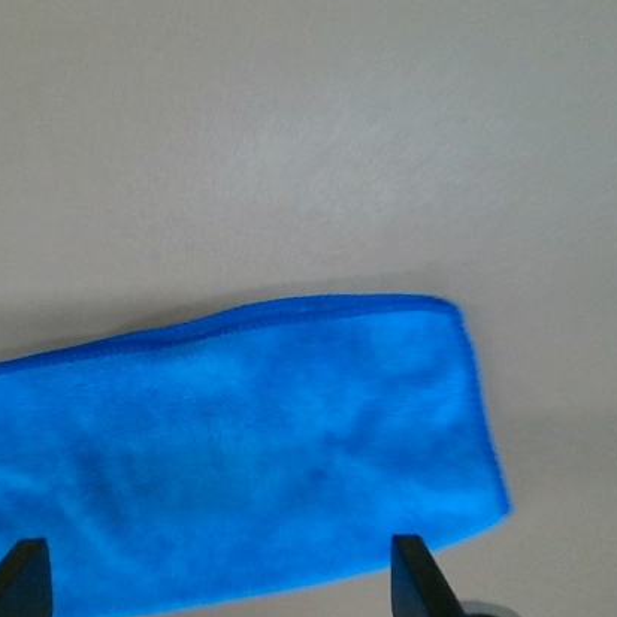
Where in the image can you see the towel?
[196, 462]
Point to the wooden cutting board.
Wooden cutting board not visible.
